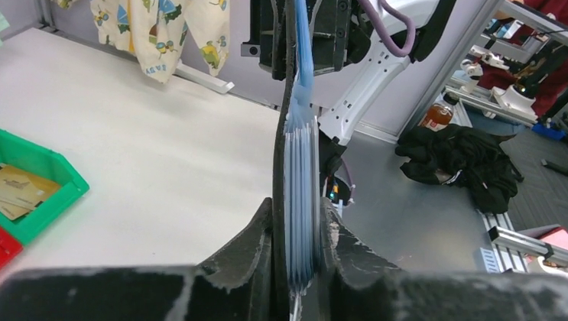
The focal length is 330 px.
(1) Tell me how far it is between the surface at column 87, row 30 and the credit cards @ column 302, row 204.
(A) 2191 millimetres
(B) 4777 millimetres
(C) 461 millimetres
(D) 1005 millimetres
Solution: (D)
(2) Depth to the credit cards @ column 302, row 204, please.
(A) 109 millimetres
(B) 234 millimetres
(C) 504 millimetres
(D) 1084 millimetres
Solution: (A)
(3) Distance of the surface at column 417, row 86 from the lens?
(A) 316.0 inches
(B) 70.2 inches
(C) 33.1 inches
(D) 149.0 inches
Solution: (C)
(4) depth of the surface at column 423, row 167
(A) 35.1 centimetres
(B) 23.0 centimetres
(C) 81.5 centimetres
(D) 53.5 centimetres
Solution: (C)
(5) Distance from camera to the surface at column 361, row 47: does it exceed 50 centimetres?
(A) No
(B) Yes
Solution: (A)
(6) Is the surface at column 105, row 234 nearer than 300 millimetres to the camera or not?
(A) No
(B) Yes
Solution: (A)
